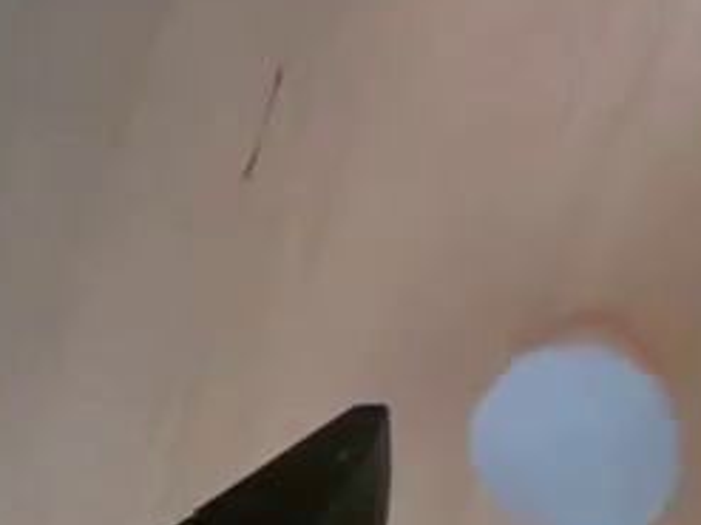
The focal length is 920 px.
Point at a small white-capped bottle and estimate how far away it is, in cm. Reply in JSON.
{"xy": [571, 444], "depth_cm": 11.7}
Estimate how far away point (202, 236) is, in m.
0.19
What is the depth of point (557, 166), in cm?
17.6
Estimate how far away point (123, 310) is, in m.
0.19
